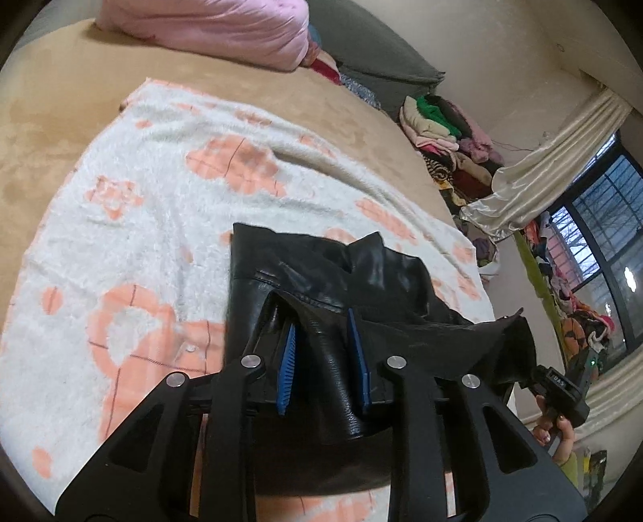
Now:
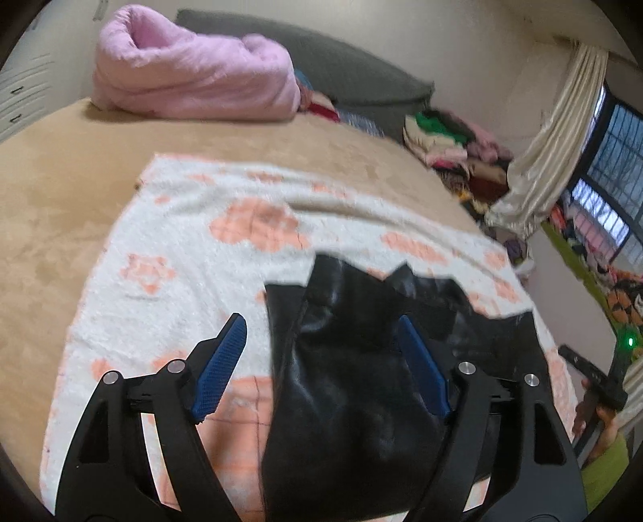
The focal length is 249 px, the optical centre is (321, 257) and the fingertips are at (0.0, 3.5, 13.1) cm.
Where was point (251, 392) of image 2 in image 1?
[202, 337]
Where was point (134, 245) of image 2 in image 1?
[106, 167]
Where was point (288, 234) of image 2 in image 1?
[265, 179]
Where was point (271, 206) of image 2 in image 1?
[253, 147]
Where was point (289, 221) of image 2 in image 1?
[269, 166]
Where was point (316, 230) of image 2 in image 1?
[294, 181]
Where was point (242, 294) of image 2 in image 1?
[207, 232]
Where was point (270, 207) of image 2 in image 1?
[252, 148]
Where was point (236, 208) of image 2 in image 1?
[218, 143]
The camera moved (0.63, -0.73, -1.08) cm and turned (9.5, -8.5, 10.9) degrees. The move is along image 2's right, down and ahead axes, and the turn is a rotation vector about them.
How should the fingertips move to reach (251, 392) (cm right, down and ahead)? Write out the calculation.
Match in image 1: (202, 337)
Lens distortion: too large to triangulate
Depth ~ 17.7 cm
Right of the camera ~ -5.7 cm
Down from the camera ~ 11.1 cm
Offset = (right, down, depth) - fingertips = (-5.7, 11.1, 17.7) - (0.0, 3.5, 13.1) = (-5.7, 7.6, 4.6) cm
Between the fingers? no
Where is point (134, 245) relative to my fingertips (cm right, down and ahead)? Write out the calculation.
Match in image 1: (106, 167)
Lens distortion: too large to triangulate
Depth ~ 23.0 cm
Right of the camera ~ -21.8 cm
Down from the camera ~ -1.4 cm
Offset = (right, down, depth) - fingertips = (-21.8, -1.4, 23.0) - (0.0, 3.5, 13.1) = (-21.8, -4.9, 9.9) cm
Between the fingers? no
